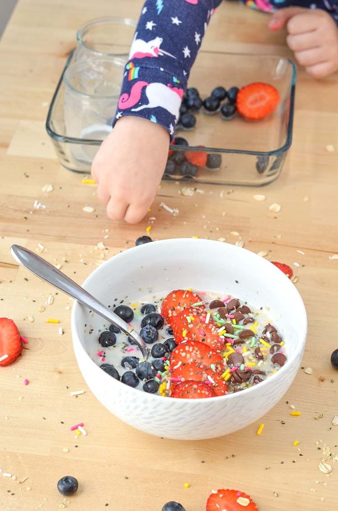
A ruler laid along the empty glass cup near (91, 101) would read about 8.9 centimeters.
The white bowl near (194, 275) is approximately 15.0 centimeters in width.
The real-world length of the glass baking dish near (211, 131) comes to approximately 20.6 centimeters.
Looking at the metal spoon near (73, 290) and the empty glass cup near (91, 101), what sits nearer the lens is the metal spoon.
Tip to tip, the sliced strawberry near (201, 376) measures about 3.2 centimeters.
Of the two, the sliced strawberry near (201, 376) and the glass baking dish near (211, 131), the one nearest the camera is the sliced strawberry.
